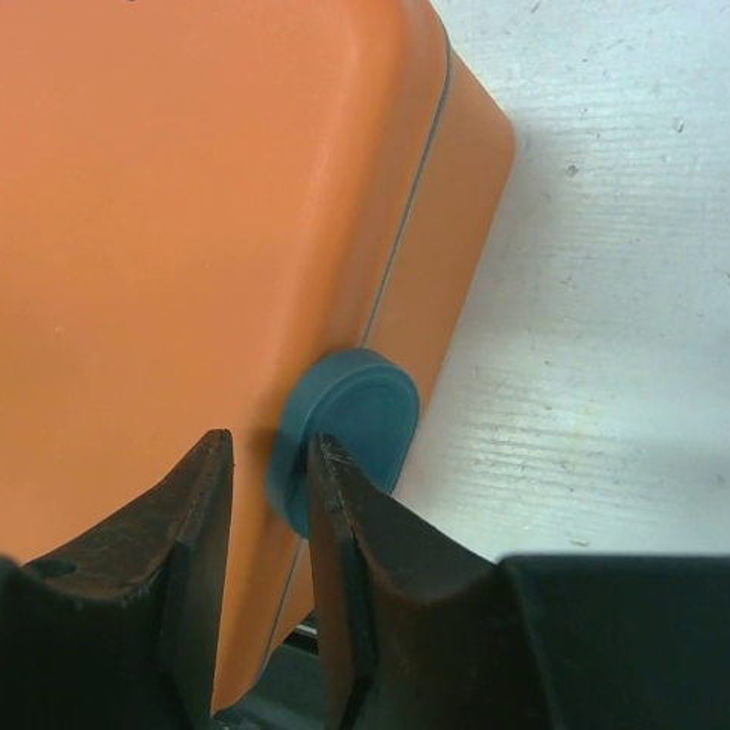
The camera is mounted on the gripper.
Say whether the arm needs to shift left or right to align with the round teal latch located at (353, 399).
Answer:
Right.
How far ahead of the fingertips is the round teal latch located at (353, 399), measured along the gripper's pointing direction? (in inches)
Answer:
0.3 in.
